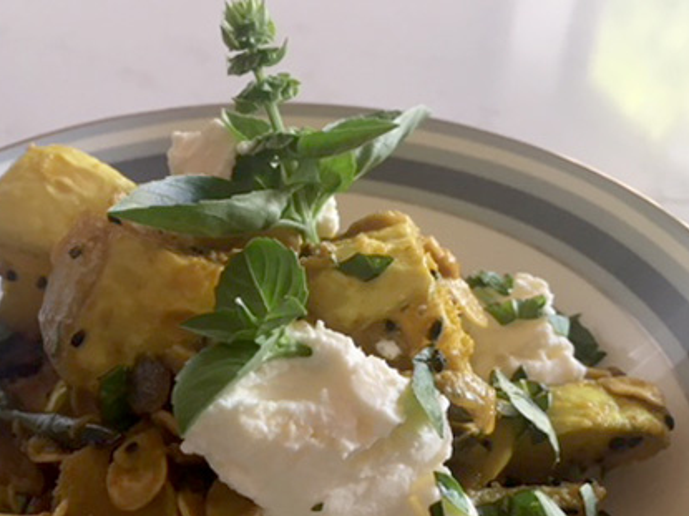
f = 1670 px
**Teleop here, how wide is the chopped basil at (527, 405) so I can set the jaws?**
0.9 centimetres

**I need the length of the chopped basil at (527, 405).**
2.4 centimetres

**Longest side of the green basil leaf at (201, 206) — how long?**
3.4 centimetres

**I want to know how far the green basil leaf at (201, 206) is from the camera.**
33.4 centimetres

